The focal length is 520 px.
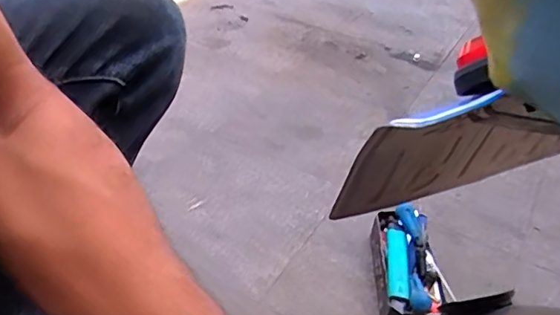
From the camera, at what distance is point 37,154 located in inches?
12.73

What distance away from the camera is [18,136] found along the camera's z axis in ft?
1.059

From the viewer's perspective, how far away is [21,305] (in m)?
0.506

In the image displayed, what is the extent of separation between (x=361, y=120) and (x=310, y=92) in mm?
151

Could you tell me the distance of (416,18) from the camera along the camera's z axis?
5.104 feet

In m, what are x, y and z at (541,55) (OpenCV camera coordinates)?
(0.047, -0.018, 0.095)

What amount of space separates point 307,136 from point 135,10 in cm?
67.7

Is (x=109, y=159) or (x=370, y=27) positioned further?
(x=370, y=27)

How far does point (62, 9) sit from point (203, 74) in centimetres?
84.9

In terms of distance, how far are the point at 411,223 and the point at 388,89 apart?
507 mm

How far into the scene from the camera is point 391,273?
28.36 inches

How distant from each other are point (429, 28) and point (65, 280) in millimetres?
1367

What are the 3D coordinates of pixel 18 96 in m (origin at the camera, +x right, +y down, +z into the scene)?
(-0.160, -0.038, 0.320)

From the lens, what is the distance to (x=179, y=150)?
39.51 inches

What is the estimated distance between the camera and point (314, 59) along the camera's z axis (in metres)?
1.333

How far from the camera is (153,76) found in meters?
0.453

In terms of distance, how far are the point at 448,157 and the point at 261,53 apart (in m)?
1.079

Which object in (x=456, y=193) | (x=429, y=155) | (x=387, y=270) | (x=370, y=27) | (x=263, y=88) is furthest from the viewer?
(x=370, y=27)

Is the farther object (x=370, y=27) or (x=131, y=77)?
(x=370, y=27)

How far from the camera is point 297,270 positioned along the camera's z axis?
797 millimetres

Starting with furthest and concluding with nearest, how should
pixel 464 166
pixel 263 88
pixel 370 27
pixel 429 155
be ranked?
pixel 370 27 > pixel 263 88 > pixel 464 166 > pixel 429 155

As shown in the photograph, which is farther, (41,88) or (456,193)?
(456,193)

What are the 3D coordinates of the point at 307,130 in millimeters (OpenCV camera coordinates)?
(58, -56, 1086)
